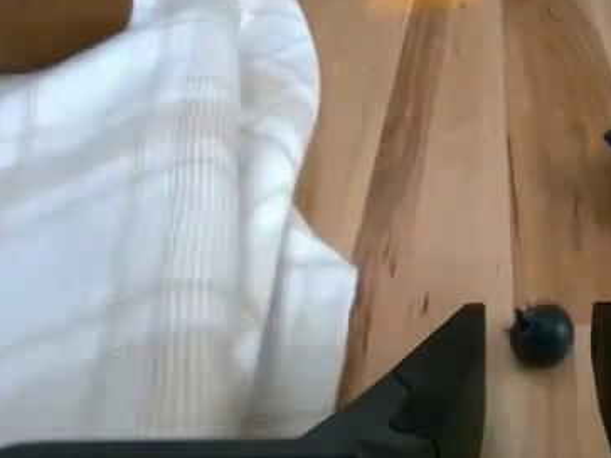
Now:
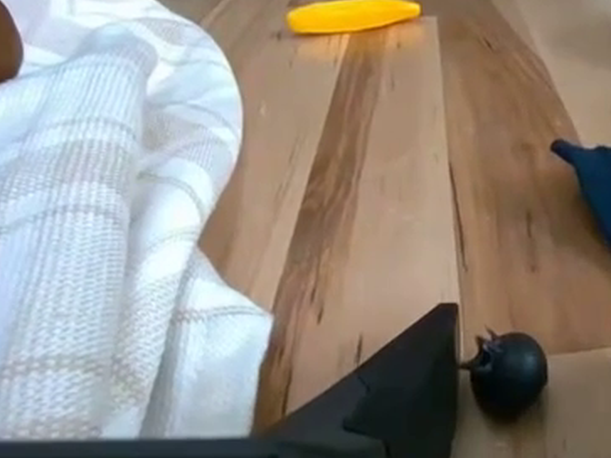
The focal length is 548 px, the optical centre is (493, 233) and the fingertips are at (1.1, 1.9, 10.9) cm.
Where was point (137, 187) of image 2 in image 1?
[240, 142]
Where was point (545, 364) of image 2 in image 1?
[573, 333]
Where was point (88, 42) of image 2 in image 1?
out of view
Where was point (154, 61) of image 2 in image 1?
[240, 13]
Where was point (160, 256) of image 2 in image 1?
[267, 208]
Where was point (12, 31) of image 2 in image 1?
out of view
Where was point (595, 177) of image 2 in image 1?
out of view
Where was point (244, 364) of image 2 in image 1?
[337, 308]
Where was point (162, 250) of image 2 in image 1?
[268, 202]
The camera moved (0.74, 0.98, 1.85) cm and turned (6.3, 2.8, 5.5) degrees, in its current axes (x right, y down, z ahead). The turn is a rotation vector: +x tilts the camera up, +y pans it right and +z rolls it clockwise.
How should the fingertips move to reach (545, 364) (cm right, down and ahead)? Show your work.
Same point in image 1: (573, 333)
Lens distortion: small
With the camera's turn undone = (573, 333) rotated by (-6.3, -2.8, -5.5) degrees = (560, 389)
Disparity in y = 389 - 364 = 25 px
Pixels from centre = 389 - 233 = 156 px
Depth = (focal length * move down - pixels from centre * move ahead) / disparity = (548 * 0.98 - 156 * 1.85) / 25 = (537.04 - 288.6) / 25 = 248.44 / 25 = 9.9 cm
Right of the camera = (x - centre x) * depth / focal length = (545 - 493) * 9.9 / 548 = 0.9 cm
Down from the camera = (y - centre y) * depth / focal length = (364 - 233) * 9.9 / 548 = 2.4 cm
Offset = (right, down, depth) - fingertips = (0.9, 2.4, 9.9) - (1.1, 1.9, 10.9) = (-0.2, 0.5, -1.0) cm
Would closing now pinch that exact spot? yes
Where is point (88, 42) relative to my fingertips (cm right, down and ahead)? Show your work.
Same point in image 1: out of view, so can't triangulate
Depth by eye: about 20.3 cm
Right of the camera: about -15.2 cm
Down from the camera: about -7.2 cm
Offset = (right, down, depth) - fingertips = (-15.2, -7.2, 20.3) - (1.1, 1.9, 10.9) = (-16.3, -9.1, 9.4) cm
Would closing now pinch that exact spot? no
